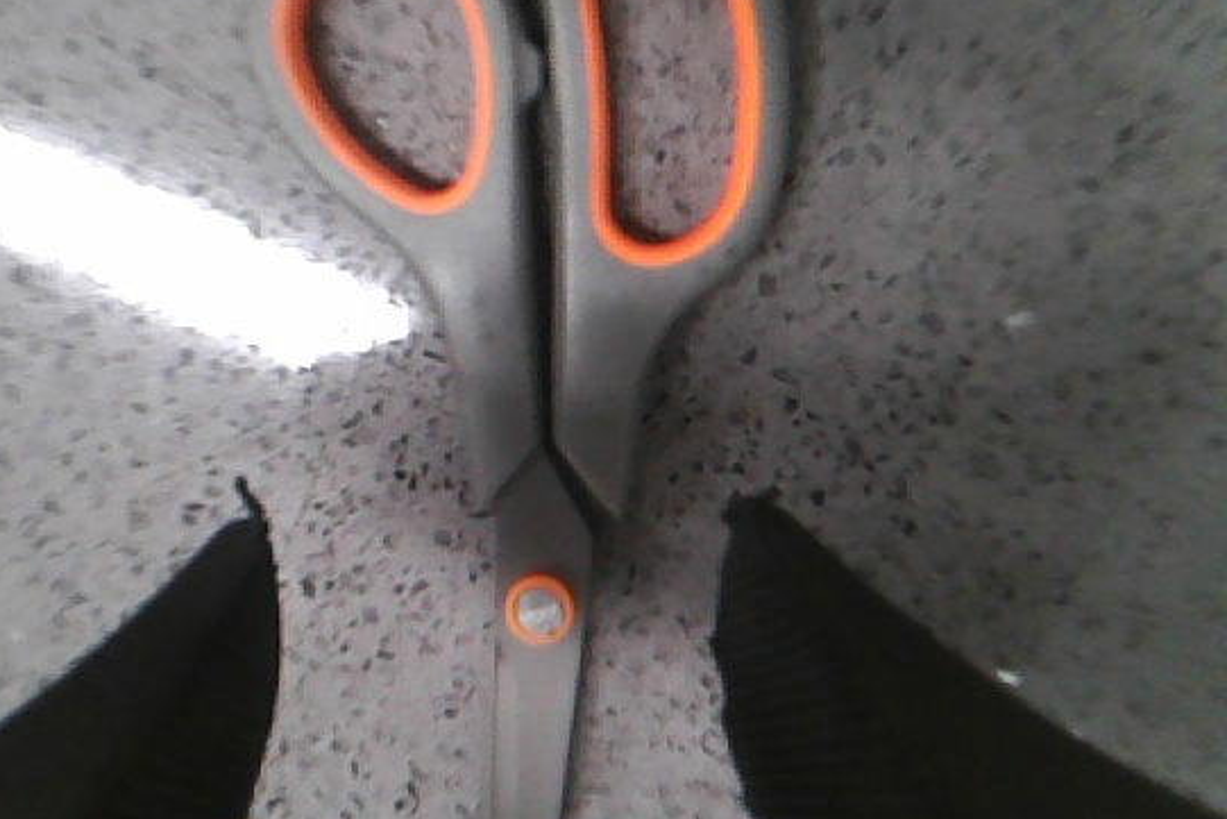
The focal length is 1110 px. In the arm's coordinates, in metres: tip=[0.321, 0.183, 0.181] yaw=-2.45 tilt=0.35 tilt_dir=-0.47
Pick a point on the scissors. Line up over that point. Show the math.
Scissors: at (549, 357)
Where the gripper would land: (561, 487)
Gap right in the picture ≈ -0.001 m
Gap up in the picture ≈ 0.020 m
Picture right, in the arm's axes = (cos(yaw), sin(yaw)) = (cos(-2.45), sin(-2.45)) = (-0.770, -0.638)
Picture up, in the arm's axes = (-sin(yaw), cos(yaw)) = (0.638, -0.770)
Move = gap right × picture right + gap up × picture up = -0.001 × (-0.770, -0.638) + 0.020 × (0.638, -0.770) = (0.014, -0.015) m
Goal = tip + move = (0.321, 0.183) + (0.014, -0.015) = (0.335, 0.168) m
Distance to move = √(0.014² + (-0.015)²) = 0.021 m
Lined up to begin with (within 0.02 m)? 0.021 ≥ 0.02, so no
